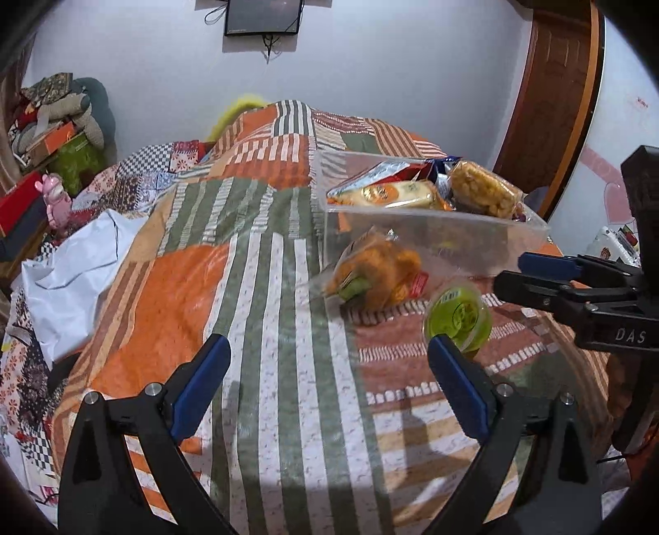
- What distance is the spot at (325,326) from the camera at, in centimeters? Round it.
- About 18 centimeters.
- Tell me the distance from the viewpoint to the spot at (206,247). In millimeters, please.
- About 238 millimeters.
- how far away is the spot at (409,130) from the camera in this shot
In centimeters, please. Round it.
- About 159 centimeters.
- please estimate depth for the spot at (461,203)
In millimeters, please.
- About 240 millimeters.
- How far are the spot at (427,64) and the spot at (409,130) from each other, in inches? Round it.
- About 21 inches.
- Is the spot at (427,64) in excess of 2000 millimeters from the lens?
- No.
